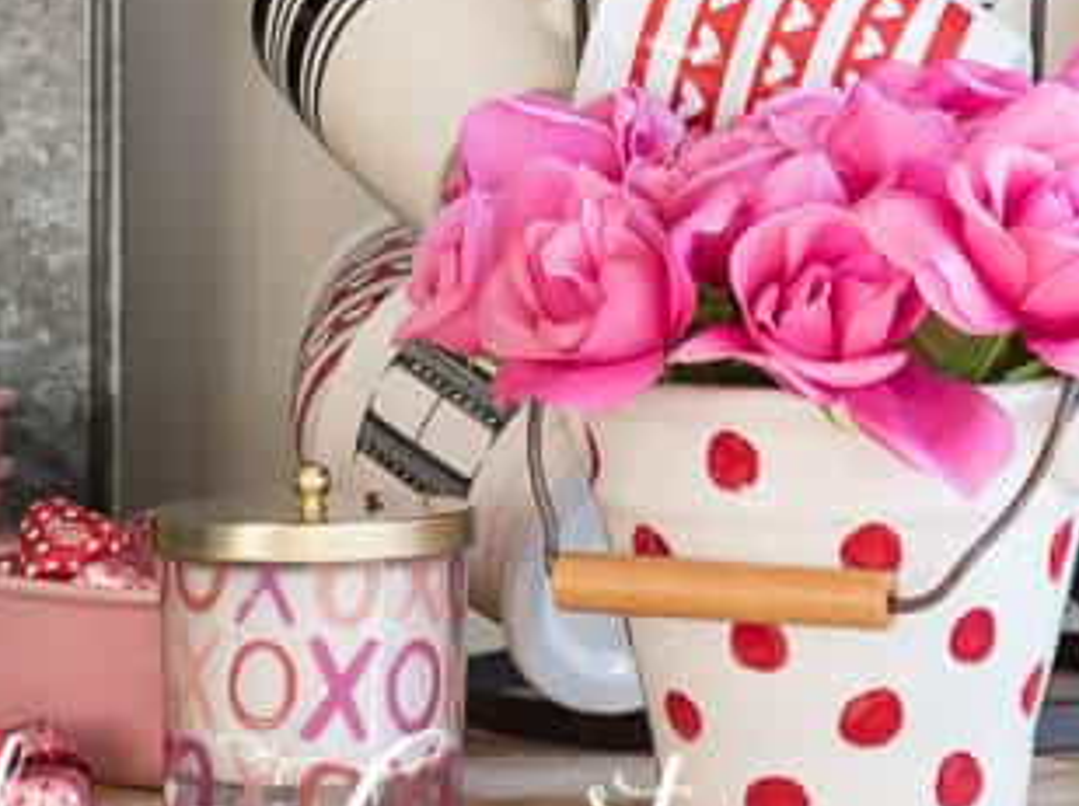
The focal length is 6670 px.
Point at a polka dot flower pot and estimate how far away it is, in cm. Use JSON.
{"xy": [846, 685], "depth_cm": 182.5}
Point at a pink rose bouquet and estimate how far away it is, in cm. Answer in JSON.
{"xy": [864, 242], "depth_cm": 178.4}
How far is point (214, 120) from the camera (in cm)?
223.7
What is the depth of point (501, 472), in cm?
196.4
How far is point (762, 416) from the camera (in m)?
1.812
